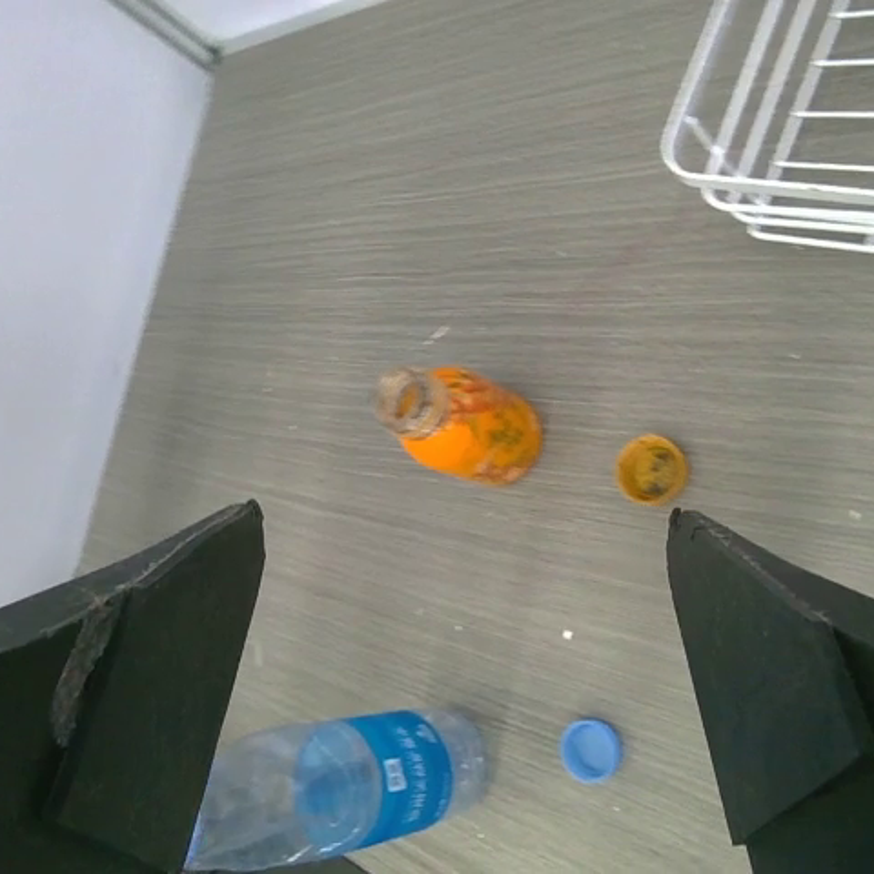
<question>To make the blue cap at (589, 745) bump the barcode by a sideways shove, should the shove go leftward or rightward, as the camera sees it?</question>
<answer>Leftward.</answer>
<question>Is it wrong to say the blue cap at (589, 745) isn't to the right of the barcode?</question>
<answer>Yes.</answer>
